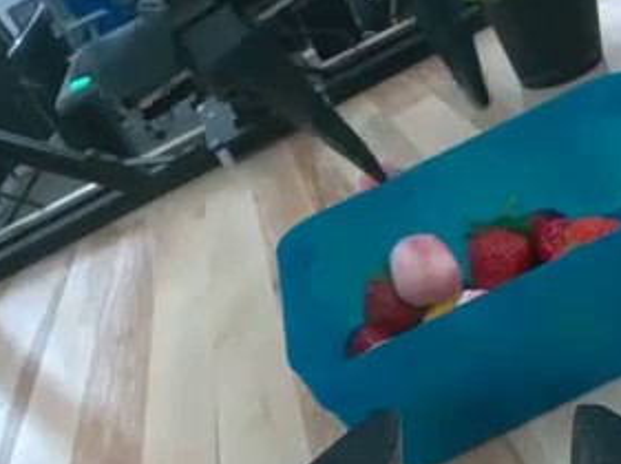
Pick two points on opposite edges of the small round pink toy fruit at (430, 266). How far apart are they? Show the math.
True size ≈ 2.9 cm
Edges: (394, 284), (452, 256)
Size in pixels = sqrt((452 - 394)^2 + (284 - 256)^2) = 64 px
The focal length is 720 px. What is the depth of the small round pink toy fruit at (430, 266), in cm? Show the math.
Depth = focal length * true size / size in pixels = 720 * 2.9 / 64 = 32.6 cm
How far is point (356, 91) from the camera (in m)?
0.712
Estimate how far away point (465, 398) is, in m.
0.265
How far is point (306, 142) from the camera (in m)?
0.655
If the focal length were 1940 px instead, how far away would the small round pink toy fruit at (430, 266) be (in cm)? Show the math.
Depth = focal length * true size / size in pixels = 1940 * 2.9 / 64 = 87.9 cm
